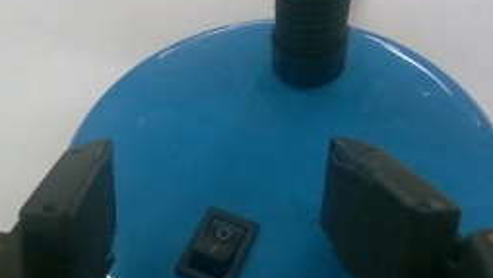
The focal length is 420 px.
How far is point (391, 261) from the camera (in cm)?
7.5
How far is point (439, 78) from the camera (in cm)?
13.5
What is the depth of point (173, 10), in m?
0.217
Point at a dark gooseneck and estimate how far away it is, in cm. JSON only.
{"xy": [311, 8], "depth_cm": 12.0}
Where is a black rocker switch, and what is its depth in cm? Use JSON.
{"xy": [218, 249], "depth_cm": 10.9}
